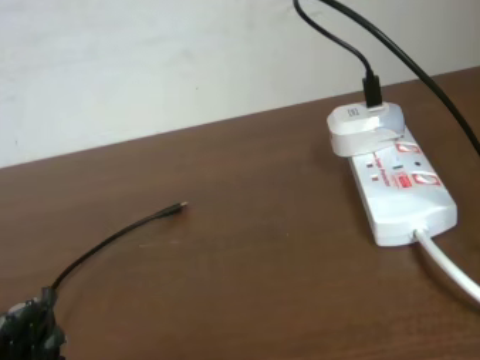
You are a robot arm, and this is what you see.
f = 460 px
Input: Do you know how wide the white adapter near (367, 128) is? Tell me briefly.
Output: Around 4.6 cm, I'd say.
Input: The white elongated power strip near (408, 201) or the white adapter near (367, 128), which one's closer? Tell me briefly.
Output: That's the white elongated power strip.
Input: Roughly how long would you say the white adapter near (367, 128) is? Tell me briefly.
Output: I make the white adapter near (367, 128) about 6.8 cm.
